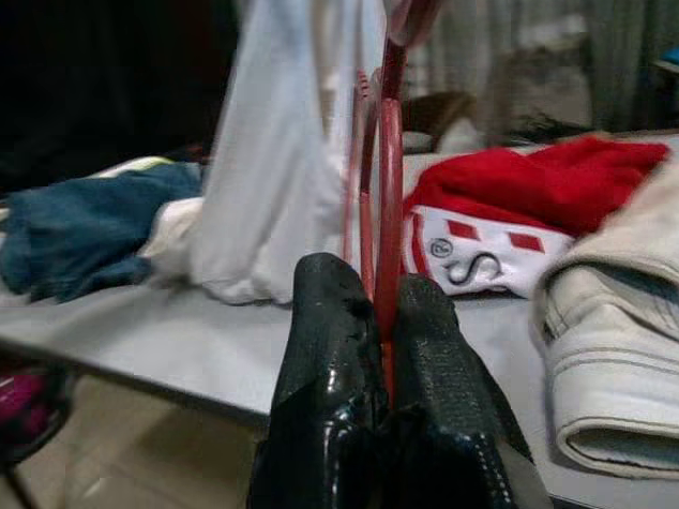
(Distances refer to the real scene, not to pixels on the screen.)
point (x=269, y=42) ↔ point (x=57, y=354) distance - 291 mm
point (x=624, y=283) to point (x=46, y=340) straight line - 424 mm
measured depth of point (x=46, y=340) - 364 mm
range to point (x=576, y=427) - 153 mm
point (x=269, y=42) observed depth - 298 mm
